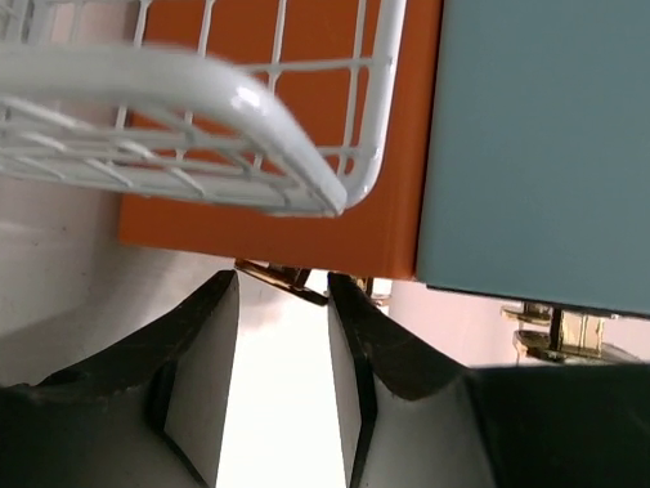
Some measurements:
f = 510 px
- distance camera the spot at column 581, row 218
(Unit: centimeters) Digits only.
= 8.9
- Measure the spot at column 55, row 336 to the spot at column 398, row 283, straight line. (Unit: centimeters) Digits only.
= 48.8
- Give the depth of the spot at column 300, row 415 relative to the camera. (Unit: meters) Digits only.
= 0.297
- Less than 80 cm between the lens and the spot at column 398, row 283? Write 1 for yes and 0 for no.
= 1
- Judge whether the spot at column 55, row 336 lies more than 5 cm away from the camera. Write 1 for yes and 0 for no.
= 1
